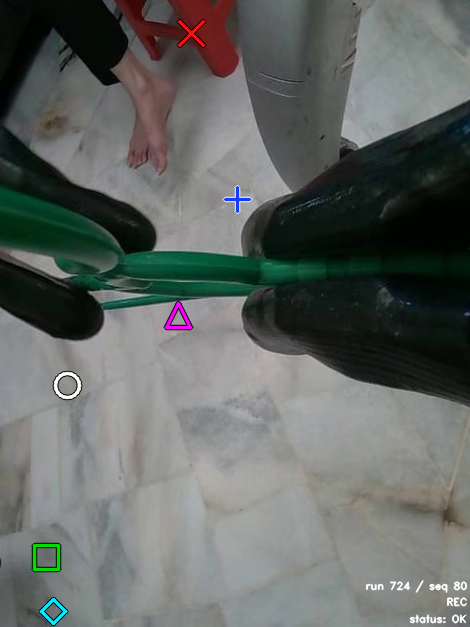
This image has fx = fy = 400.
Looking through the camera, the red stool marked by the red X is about 978 mm away.
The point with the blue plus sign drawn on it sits 1001 mm from the camera.
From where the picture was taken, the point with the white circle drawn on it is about 1142 mm away.
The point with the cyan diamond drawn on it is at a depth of 1030 mm.
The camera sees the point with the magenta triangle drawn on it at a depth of 1019 mm.
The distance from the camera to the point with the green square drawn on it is 1071 mm.
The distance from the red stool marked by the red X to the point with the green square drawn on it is 1420 mm.
